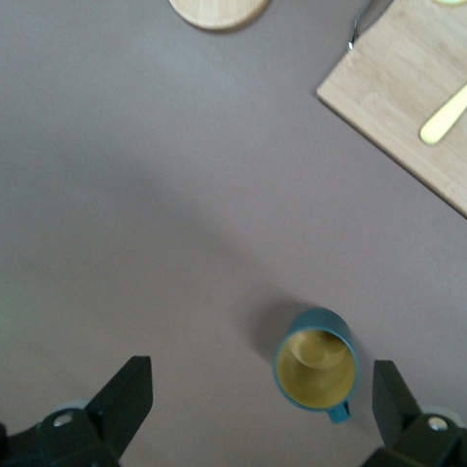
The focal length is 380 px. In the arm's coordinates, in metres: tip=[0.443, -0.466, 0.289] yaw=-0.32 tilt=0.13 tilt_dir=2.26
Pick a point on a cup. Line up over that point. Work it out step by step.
Cup: at (315, 360)
Where the gripper would land: (305, 284)
Offset right in the image ≈ 0.011 m
Offset up in the image ≈ -0.092 m
Image right, in the arm's axes = (cos(yaw), sin(yaw)) = (cos(-0.32), sin(-0.32)) = (0.949, -0.315)
Image up, in the arm's axes = (-sin(yaw), cos(yaw)) = (0.315, 0.949)
Move = offset right × image right + offset up × image up = 0.011 × (0.949, -0.315) + (-0.092) × (0.315, 0.949) = (-0.019, -0.091) m
Target = tip + move = (0.443, -0.466) + (-0.019, -0.091) = (0.424, -0.557) m
Distance to move = √((-0.019)² + (-0.091)²) = 0.093 m
Lined up before moving (within 0.02 m)? 0.093 ≥ 0.02, so no
